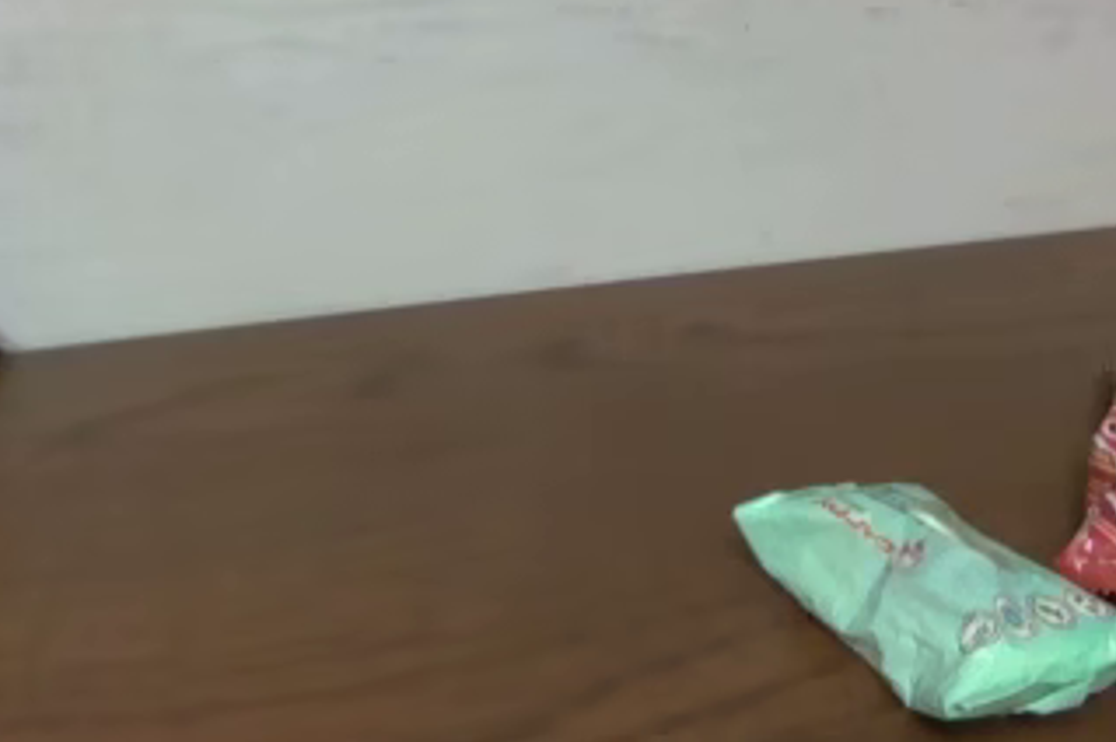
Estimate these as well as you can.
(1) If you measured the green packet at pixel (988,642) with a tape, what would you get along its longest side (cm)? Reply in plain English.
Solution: 11.7 cm.
